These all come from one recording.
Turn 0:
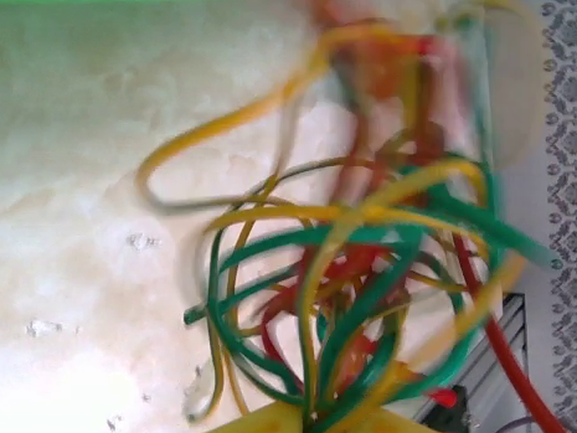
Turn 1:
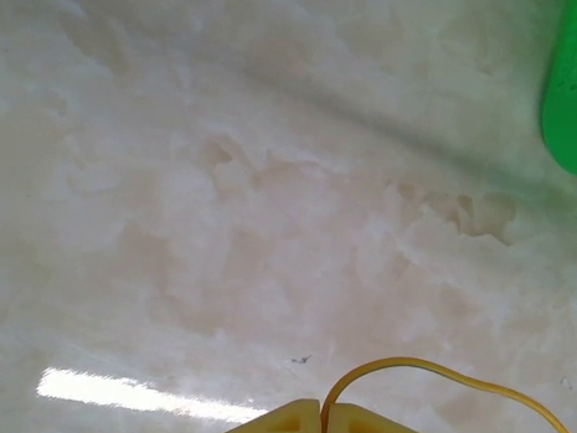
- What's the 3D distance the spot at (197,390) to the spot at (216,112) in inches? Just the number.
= 5.1
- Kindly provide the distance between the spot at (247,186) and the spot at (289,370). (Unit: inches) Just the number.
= 3.7
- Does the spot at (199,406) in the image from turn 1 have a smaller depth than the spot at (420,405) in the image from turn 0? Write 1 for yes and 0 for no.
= 1
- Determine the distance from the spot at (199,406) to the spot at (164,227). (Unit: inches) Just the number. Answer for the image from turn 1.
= 3.5
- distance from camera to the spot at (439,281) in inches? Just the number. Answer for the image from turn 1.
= 10.2
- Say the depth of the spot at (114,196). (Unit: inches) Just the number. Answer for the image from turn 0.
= 8.2
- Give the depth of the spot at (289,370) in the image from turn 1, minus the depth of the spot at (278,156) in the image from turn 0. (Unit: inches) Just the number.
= -1.5
